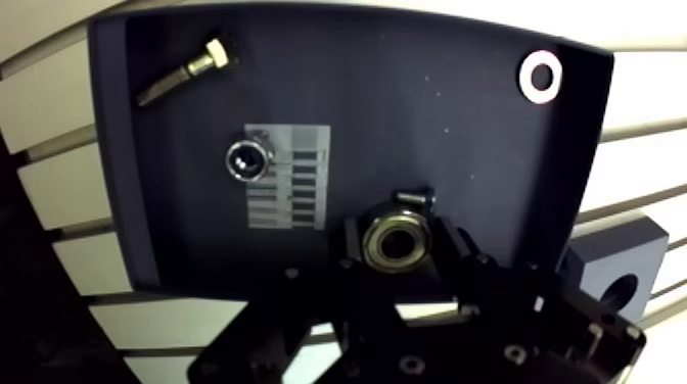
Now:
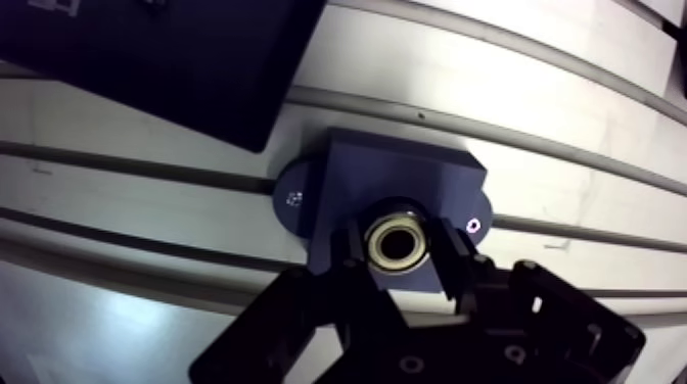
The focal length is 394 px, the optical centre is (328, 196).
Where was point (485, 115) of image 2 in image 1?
[656, 187]
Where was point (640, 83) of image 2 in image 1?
out of view
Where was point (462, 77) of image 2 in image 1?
[642, 167]
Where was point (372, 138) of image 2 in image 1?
[598, 242]
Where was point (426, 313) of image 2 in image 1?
hidden
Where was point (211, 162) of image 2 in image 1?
hidden
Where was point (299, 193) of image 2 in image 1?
hidden
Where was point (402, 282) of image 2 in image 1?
hidden
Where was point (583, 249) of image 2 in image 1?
out of view
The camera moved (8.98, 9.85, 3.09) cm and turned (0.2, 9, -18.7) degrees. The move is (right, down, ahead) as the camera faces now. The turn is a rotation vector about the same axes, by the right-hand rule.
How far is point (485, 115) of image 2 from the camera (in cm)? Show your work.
Same point in image 1: (656, 187)
Lens distortion: too large to triangulate
Depth by eye ≈ 18.6 cm
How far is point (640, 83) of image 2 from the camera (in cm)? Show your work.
Same point in image 1: out of view, so can't triangulate
Depth by eye ≈ 17.5 cm
